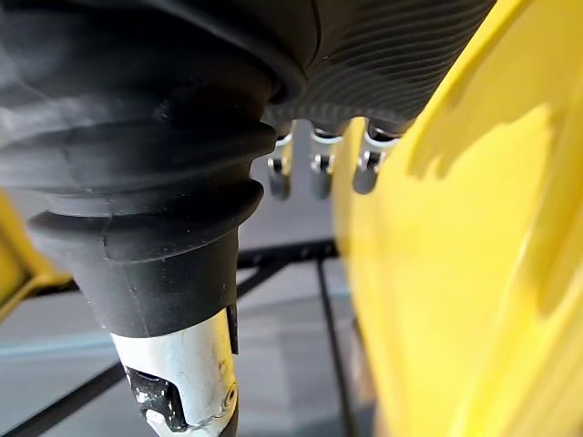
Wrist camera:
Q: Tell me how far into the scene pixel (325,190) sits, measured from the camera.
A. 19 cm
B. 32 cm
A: A
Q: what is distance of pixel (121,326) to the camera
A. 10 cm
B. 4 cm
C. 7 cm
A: C
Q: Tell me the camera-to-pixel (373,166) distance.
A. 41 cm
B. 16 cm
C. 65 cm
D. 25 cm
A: B
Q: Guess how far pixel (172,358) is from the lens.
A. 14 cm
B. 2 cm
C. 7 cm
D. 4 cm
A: C
